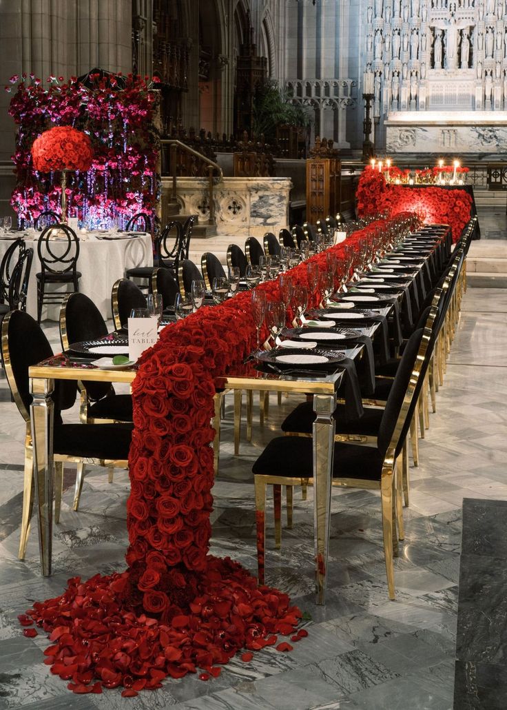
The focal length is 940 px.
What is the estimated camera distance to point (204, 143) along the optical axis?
1703 cm

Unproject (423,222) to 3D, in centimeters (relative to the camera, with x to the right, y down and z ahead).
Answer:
(231, -181, 1281)

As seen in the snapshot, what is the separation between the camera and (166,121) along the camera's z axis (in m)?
19.1

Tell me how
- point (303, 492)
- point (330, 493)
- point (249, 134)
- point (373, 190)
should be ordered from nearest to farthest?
point (330, 493) → point (303, 492) → point (373, 190) → point (249, 134)

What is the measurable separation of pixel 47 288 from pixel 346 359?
631 cm

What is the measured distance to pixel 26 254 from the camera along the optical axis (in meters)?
7.34

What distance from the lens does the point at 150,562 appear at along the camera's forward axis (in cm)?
294

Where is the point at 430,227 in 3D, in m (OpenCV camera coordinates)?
(2.12, -1.52, 11.26)

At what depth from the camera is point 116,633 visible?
286cm

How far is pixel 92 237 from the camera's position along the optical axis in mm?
9508

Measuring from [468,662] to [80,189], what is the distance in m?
9.16

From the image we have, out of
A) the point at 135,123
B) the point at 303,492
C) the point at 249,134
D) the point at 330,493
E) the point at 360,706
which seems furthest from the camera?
the point at 249,134

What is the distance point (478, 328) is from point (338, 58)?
68.0ft

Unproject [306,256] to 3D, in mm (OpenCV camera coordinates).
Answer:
(378, -700, 6664)

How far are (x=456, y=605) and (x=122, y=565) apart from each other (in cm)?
122

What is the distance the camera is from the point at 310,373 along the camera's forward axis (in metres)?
3.20

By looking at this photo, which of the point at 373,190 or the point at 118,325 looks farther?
the point at 373,190

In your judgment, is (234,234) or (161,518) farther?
(234,234)

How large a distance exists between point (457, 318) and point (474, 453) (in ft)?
13.7

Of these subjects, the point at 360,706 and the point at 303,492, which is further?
the point at 303,492

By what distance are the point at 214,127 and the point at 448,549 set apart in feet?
65.8

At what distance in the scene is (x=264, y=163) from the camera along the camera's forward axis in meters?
16.2

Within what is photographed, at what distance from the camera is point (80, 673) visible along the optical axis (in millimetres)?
2740
